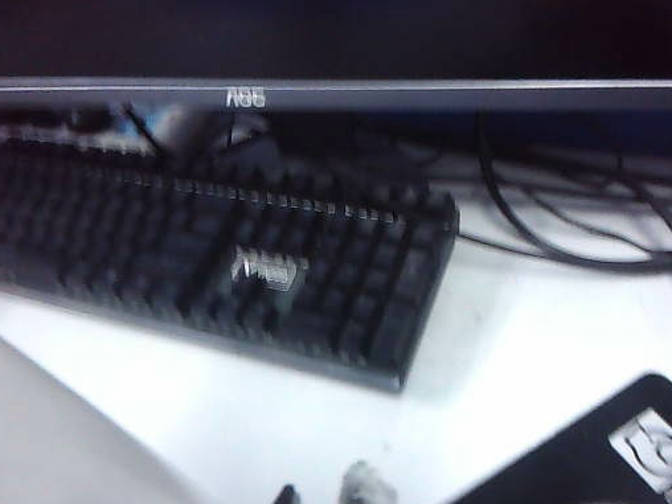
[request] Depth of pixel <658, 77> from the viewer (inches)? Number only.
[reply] 11.4
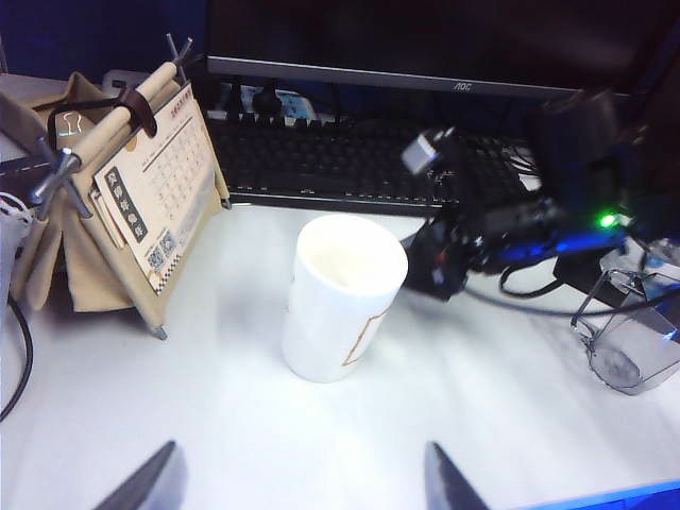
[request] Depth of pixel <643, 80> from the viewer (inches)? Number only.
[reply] 28.2
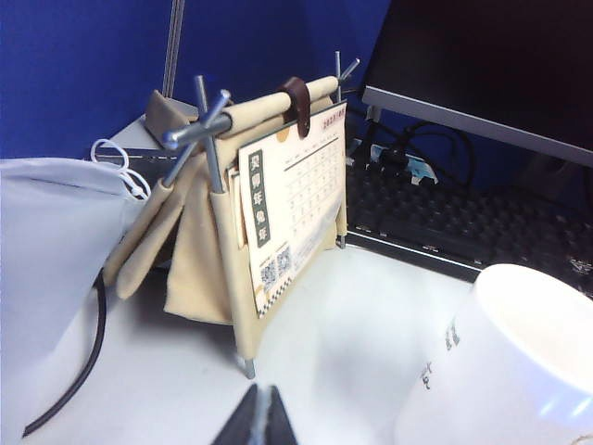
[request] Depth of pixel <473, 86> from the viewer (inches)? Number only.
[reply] 15.7
